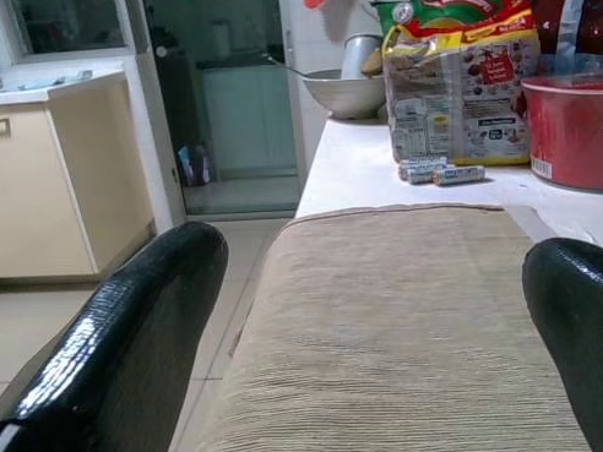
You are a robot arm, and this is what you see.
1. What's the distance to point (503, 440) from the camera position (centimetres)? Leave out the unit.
16.9
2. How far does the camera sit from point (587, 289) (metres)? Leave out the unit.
0.078
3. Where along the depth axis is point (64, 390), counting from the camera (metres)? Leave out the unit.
0.059
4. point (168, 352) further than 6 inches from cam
No.
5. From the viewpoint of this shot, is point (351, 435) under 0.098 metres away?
No.
